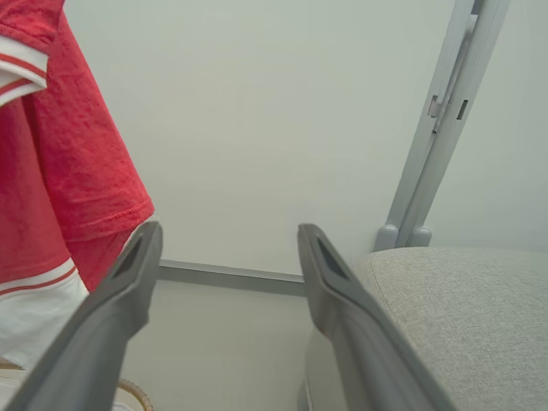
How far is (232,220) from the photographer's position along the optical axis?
2.421ft

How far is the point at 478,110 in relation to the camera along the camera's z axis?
25.91 inches

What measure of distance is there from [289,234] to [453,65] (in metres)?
0.43

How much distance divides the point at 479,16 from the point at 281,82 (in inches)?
13.01

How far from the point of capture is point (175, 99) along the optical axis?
2.028 feet

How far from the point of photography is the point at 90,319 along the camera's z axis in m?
0.07

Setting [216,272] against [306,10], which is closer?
[306,10]

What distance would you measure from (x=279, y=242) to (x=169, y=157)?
30.1cm

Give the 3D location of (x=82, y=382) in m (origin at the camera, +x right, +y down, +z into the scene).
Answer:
(-0.034, 0.032, 0.056)

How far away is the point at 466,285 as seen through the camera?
15.63 inches

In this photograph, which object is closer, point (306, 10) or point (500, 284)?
point (500, 284)

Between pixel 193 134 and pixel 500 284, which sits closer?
pixel 500 284

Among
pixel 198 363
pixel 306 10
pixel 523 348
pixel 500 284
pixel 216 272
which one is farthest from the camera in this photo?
pixel 216 272

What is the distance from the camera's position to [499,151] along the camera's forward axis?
0.69 metres

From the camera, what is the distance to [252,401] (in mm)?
593

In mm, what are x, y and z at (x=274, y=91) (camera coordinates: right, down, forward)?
(-1, -206, 624)

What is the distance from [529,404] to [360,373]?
29.3 cm

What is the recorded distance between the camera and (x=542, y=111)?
2.168 feet

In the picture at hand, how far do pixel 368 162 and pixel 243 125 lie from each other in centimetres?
25.0

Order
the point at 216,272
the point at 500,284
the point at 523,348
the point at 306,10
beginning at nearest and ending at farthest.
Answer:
the point at 523,348 < the point at 500,284 < the point at 306,10 < the point at 216,272

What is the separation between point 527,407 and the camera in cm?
27.4

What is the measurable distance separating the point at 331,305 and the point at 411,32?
0.64 metres

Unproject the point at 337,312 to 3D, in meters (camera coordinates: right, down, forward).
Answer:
(0.014, 0.024, 0.080)
